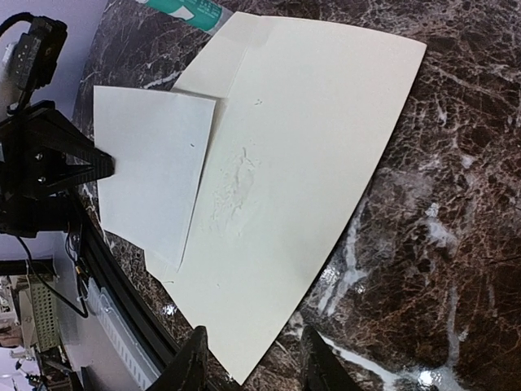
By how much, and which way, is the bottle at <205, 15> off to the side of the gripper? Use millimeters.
My estimate is 33 millimeters left.
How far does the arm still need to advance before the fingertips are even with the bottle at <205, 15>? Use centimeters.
About 13.2 centimeters.
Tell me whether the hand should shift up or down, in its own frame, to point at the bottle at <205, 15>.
Move the gripper up.
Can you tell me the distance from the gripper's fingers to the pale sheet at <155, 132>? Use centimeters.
Close to 14.9 centimeters.
